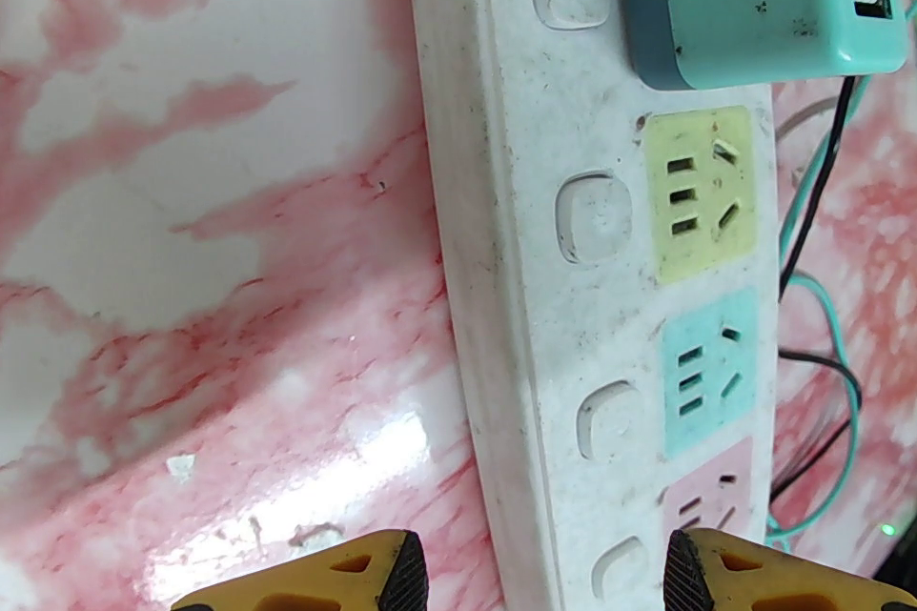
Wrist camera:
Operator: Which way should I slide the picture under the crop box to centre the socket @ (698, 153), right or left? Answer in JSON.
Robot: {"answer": "left"}
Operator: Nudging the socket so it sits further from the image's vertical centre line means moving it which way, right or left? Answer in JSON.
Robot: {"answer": "right"}
